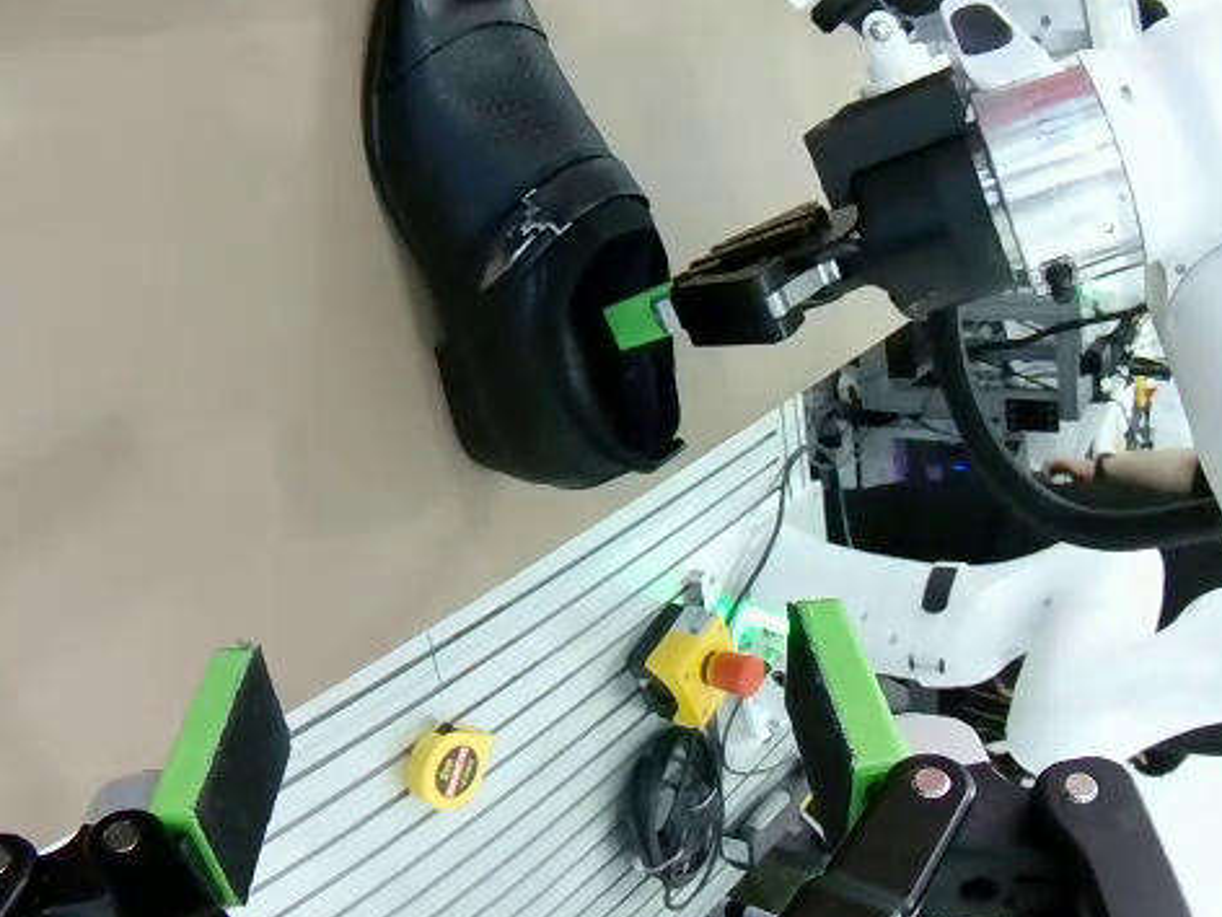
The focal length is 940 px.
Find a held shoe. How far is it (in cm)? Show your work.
Pixel: (516, 265)
Opposite edges: (397, 234), (619, 161)
Size in pixels = √((619 − 397)² + (234 − 161)²) = 234 px
Physical size ≈ 10.3 cm
Depth = focal length × physical size / size in pixels = 940 × 10.3 / 234 = 41.4 cm
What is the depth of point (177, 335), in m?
0.347
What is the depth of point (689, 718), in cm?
77.4
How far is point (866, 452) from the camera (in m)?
2.879
